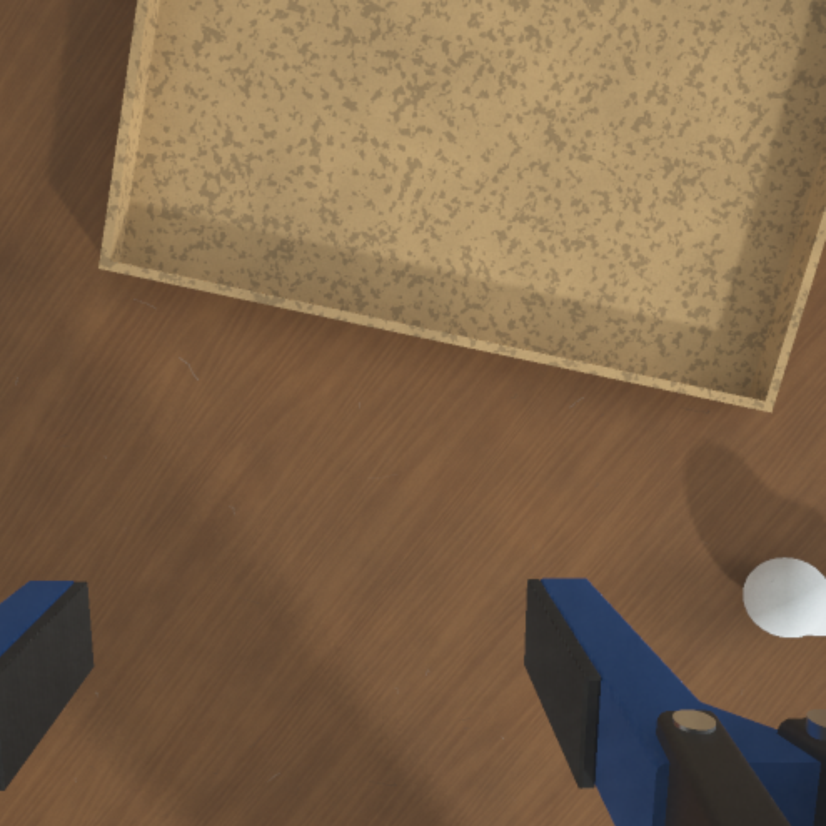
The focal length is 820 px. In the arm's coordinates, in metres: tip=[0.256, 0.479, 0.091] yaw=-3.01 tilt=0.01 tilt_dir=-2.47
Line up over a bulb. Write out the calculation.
Bulb: at (786, 598)
Where the gripper would land: (330, 461)
Error right in the picture ~ 0.159 m
Error up in the picture ~ -0.044 m
Picture right, in the arm's axes = (cos(yaw), sin(yaw)) = (cos(-3.01), sin(-3.01)) = (-0.991, -0.131)
Picture up, in the arm's axes = (-sin(yaw), cos(yaw)) = (0.131, -0.991)
Move = error right * picture right + error up * picture up = 0.159 * (-0.991, -0.131) + (-0.044) * (0.131, -0.991) = (-0.163, 0.023) m
Target = tip + move = (0.256, 0.479) + (-0.163, 0.023) = (0.093, 0.502) m
Length of the move = sqrt((-0.163)**2 + 0.023**2) = 0.165 m
Lined up before the move (within 0.02 m)? 0.165 >= 0.02, so no
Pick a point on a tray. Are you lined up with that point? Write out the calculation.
Tray: at (491, 174)
Where the gripper would land: (330, 461)
Error right in the picture ~ 0.056 m
Error up in the picture ~ 0.100 m
Picture right, in the arm's axes = (cos(yaw), sin(yaw)) = (cos(-3.01), sin(-3.01)) = (-0.991, -0.131)
Picture up, in the arm's axes = (-sin(yaw), cos(yaw)) = (0.131, -0.991)
Move = error right * picture right + error up * picture up = 0.056 * (-0.991, -0.131) + 0.100 * (0.131, -0.991) = (-0.042, -0.106) m
Target = tip + move = (0.256, 0.479) + (-0.042, -0.106) = (0.214, 0.373) m
Length of the move = sqrt((-0.042)**2 + (-0.106)**2) = 0.114 m
Lined up (within 0.02 m)? 0.114 >= 0.02, so no
